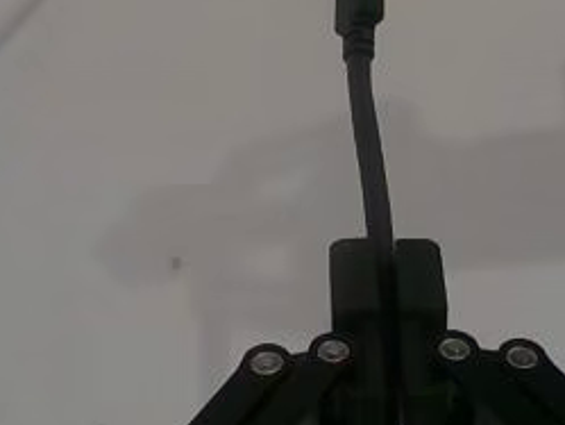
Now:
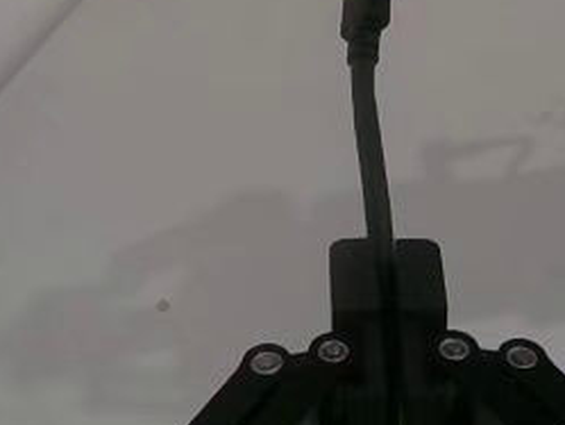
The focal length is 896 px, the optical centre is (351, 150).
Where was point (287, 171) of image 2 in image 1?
[309, 125]
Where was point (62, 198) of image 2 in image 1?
[72, 149]
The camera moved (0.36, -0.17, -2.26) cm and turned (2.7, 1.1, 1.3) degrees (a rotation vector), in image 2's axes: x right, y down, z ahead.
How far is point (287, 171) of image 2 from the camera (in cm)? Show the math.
In image 1: (309, 125)
Lens distortion: small
Without the rotation = (309, 125) rotated by (-2.7, -1.1, -1.3) degrees = (292, 168)
Disparity in x = 292 - 287 = 5 px, too small to triangulate
Depth by eye ~ 38.4 cm
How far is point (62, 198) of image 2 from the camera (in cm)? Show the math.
In image 1: (72, 149)
Lens distortion: small
Without the rotation = (72, 149) rotated by (-2.7, -1.1, -1.3) degrees = (53, 198)
Disparity in x = 53 - 62 = -9 px, too small to triangulate
Depth by eye ~ 39.7 cm
